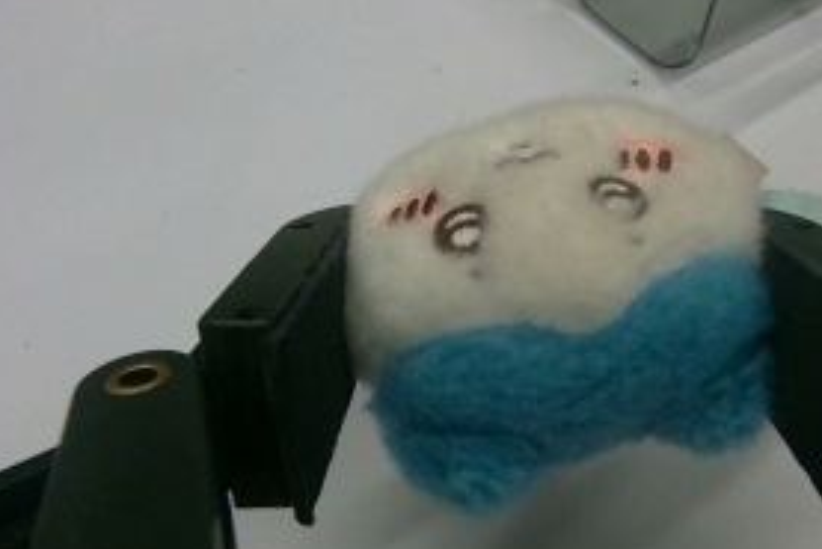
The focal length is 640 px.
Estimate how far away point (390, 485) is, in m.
0.135
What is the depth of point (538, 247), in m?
0.075
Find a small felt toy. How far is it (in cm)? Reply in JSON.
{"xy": [559, 319], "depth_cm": 7.3}
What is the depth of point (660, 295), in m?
0.074
